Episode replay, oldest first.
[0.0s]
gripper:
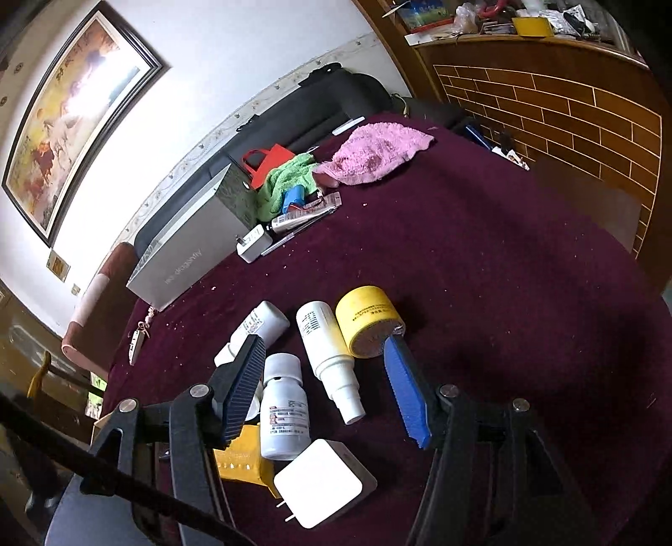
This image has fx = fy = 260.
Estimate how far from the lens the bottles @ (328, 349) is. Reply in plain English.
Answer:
The camera is separated from the bottles @ (328, 349) by 17.1 centimeters.
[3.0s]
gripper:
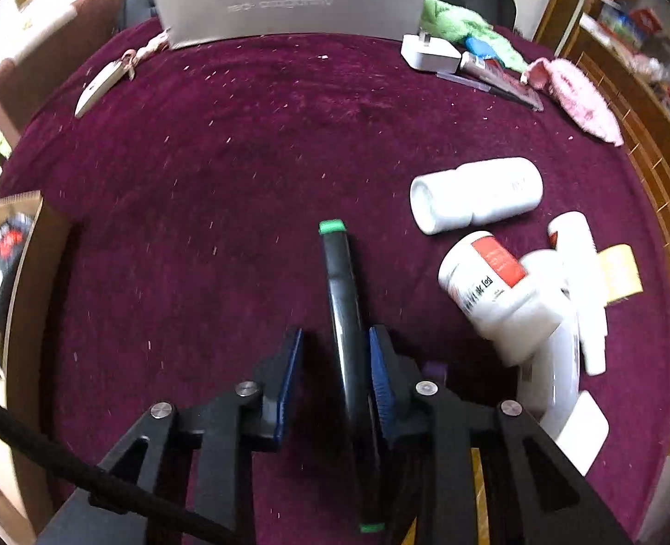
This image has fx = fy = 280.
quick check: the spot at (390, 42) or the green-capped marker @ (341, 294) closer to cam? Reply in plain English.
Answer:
Comparing the spot at (390, 42) with the green-capped marker @ (341, 294), the nearer to the camera is the green-capped marker @ (341, 294).
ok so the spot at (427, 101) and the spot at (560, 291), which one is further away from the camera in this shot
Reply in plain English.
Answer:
Seen from the camera, of the spot at (427, 101) and the spot at (560, 291) the further one is the spot at (427, 101).
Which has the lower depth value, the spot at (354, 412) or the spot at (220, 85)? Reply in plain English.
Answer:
Checking the spot at (354, 412) against the spot at (220, 85), the one with less depth is the spot at (354, 412).
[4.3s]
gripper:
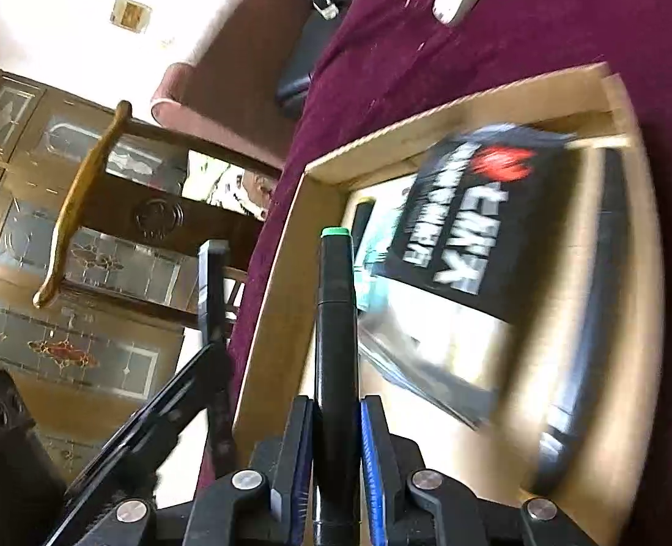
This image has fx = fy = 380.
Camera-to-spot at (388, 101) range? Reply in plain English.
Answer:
In camera coordinates, the spot at (388, 101) has a depth of 26.3 centimeters.
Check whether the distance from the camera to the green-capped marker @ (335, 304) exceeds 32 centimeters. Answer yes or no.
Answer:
No
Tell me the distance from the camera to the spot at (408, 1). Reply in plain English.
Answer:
The spot at (408, 1) lies at roughly 29.1 centimeters from the camera.
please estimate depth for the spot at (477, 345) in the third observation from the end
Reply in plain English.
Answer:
The depth of the spot at (477, 345) in the third observation from the end is 13.7 centimeters.
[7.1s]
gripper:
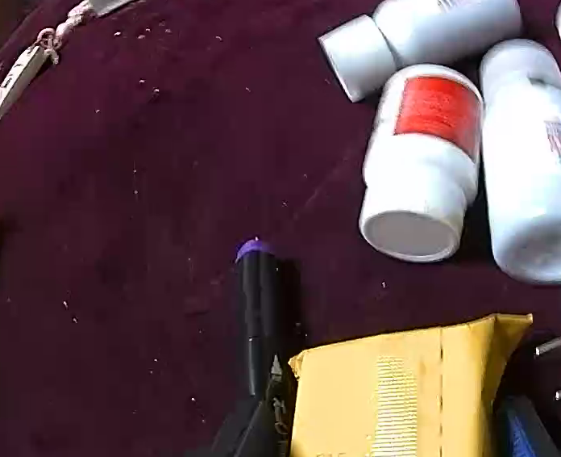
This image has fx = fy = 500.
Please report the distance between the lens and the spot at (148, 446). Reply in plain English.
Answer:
In this image, the depth of the spot at (148, 446) is roughly 15.3 centimeters.
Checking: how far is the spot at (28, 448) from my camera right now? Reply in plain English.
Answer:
The image puts the spot at (28, 448) at a depth of 17.7 centimeters.
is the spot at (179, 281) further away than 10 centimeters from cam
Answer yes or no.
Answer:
Yes
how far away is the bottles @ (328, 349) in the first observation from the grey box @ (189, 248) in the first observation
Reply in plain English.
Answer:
The distance separating the grey box @ (189, 248) in the first observation and the bottles @ (328, 349) in the first observation is roughly 32.9 centimeters.
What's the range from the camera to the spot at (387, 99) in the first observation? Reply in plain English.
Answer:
The camera sees the spot at (387, 99) in the first observation at a depth of 113.0 centimeters.
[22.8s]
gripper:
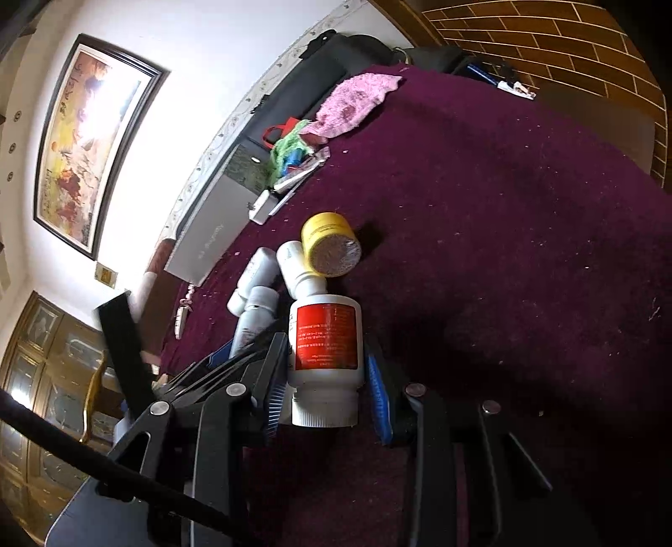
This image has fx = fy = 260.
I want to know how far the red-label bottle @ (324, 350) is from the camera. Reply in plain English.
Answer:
The image puts the red-label bottle @ (324, 350) at a depth of 10.0 centimeters.
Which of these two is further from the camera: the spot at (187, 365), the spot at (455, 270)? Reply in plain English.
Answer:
Given the spot at (187, 365) and the spot at (455, 270), the farther one from the lens is the spot at (187, 365).
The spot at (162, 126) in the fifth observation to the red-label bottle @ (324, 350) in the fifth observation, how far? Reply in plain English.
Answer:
The distance of the spot at (162, 126) in the fifth observation from the red-label bottle @ (324, 350) in the fifth observation is about 186.8 centimeters.
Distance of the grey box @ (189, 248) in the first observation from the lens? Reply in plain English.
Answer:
The grey box @ (189, 248) in the first observation is at a depth of 39.0 centimeters.
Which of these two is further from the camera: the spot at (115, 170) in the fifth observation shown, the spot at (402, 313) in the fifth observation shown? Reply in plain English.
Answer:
When the spot at (115, 170) in the fifth observation shown and the spot at (402, 313) in the fifth observation shown are compared by camera distance, the farther is the spot at (115, 170) in the fifth observation shown.
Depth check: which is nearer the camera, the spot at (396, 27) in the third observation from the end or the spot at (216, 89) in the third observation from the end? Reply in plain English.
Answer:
From the camera's viewpoint, the closer of the spot at (396, 27) in the third observation from the end and the spot at (216, 89) in the third observation from the end is the spot at (396, 27) in the third observation from the end.
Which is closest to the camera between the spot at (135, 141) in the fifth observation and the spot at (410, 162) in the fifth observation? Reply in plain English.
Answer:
The nearer to the camera, of the spot at (135, 141) in the fifth observation and the spot at (410, 162) in the fifth observation, is the spot at (410, 162) in the fifth observation.
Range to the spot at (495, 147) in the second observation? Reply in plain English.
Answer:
The spot at (495, 147) in the second observation is at a depth of 17.6 centimeters.
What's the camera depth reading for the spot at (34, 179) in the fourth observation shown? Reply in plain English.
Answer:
The image puts the spot at (34, 179) in the fourth observation shown at a depth of 30.1 centimeters.
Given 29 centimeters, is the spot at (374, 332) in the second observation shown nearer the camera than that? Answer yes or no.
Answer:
Yes
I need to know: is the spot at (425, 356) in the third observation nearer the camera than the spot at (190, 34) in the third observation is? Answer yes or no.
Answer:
Yes
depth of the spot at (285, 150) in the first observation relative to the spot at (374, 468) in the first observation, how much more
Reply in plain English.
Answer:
The depth of the spot at (285, 150) in the first observation exceeds that of the spot at (374, 468) in the first observation by 93.6 centimeters.
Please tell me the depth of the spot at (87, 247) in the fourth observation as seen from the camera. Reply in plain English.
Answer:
The z-distance from the camera to the spot at (87, 247) in the fourth observation is 22.9 centimeters.
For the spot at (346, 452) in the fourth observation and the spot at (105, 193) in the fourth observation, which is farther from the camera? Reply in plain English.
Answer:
Given the spot at (346, 452) in the fourth observation and the spot at (105, 193) in the fourth observation, the farther one from the lens is the spot at (105, 193) in the fourth observation.
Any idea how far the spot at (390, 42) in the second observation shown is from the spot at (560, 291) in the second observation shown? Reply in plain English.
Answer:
The straight-line distance between the spot at (390, 42) in the second observation shown and the spot at (560, 291) in the second observation shown is 27.7 centimeters.
